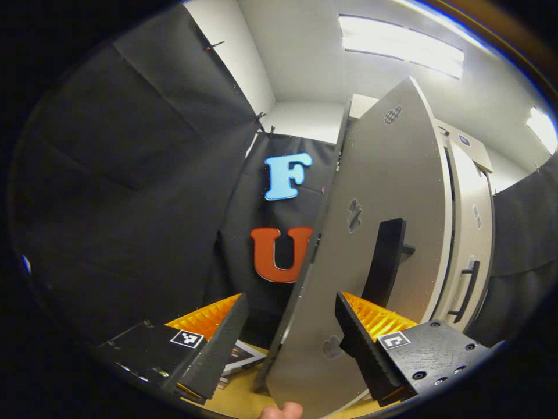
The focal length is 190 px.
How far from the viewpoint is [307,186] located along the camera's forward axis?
1.096 m

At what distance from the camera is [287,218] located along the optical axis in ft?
3.377

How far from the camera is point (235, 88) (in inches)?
29.00

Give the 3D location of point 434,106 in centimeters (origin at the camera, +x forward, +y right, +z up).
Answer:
(127.7, 177.0, 142.9)

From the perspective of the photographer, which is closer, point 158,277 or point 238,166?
point 158,277

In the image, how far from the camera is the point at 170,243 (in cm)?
59.5

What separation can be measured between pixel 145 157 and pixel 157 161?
57mm

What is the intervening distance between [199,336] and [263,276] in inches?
35.86

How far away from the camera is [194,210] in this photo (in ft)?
2.411

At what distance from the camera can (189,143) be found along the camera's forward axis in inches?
23.82

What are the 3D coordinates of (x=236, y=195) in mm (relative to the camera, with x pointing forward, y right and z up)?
(1076, -247, 94)

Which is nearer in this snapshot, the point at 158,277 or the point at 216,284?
the point at 158,277

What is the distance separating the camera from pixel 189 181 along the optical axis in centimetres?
67.2

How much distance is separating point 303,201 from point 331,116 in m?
1.716

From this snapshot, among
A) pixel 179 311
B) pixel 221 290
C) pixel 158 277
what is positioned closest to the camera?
pixel 158 277

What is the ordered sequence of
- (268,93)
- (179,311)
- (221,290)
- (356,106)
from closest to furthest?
(356,106) < (179,311) < (221,290) < (268,93)

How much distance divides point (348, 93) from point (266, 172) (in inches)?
72.69

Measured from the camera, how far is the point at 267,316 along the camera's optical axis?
0.831 meters

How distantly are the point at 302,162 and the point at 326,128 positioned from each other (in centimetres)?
122.1

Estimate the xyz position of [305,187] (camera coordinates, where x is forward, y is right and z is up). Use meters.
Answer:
(1.093, 0.153, 0.146)

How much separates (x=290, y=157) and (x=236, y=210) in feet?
1.671

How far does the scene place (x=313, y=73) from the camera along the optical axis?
1.622m
